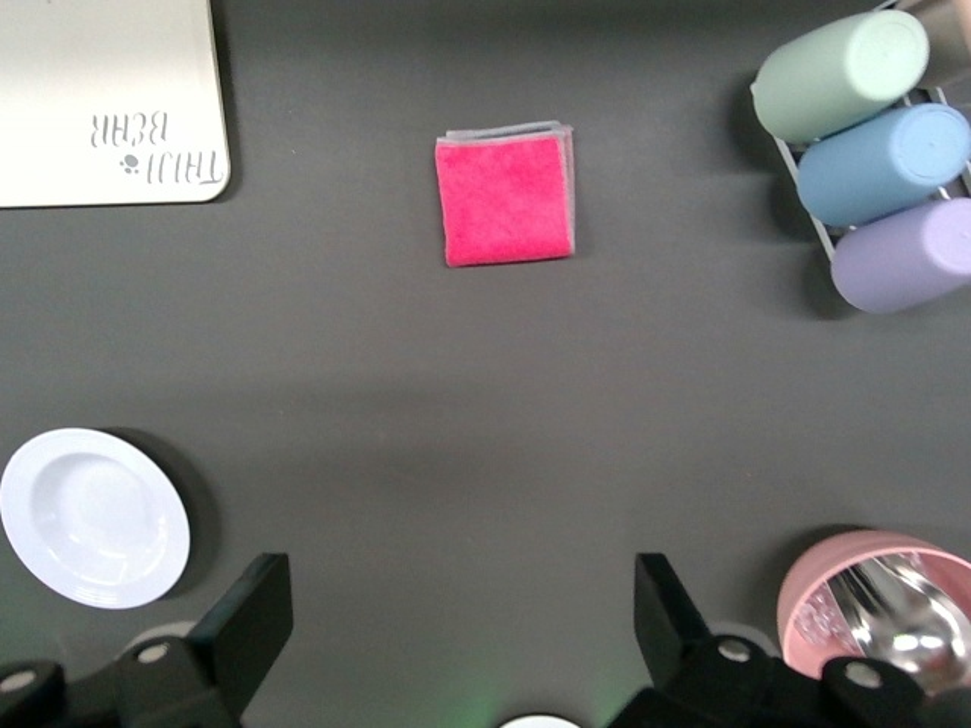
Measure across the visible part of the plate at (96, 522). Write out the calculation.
True size ≈ 22.2 cm
Edge pixels: (21, 446), (166, 591)
Apparent size = √((166 - 21)² + (591 - 446)²) = 205 px
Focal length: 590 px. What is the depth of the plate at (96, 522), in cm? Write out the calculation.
Depth = focal length · true size / apparent size = 590 · 22.2 / 205 = 63.9 cm
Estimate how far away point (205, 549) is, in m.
0.68
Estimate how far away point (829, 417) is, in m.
0.57
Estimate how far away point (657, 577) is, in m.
0.13
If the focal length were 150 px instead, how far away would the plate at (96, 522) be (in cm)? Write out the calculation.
Depth = focal length · true size / apparent size = 150 · 22.2 / 205 = 16.2 cm
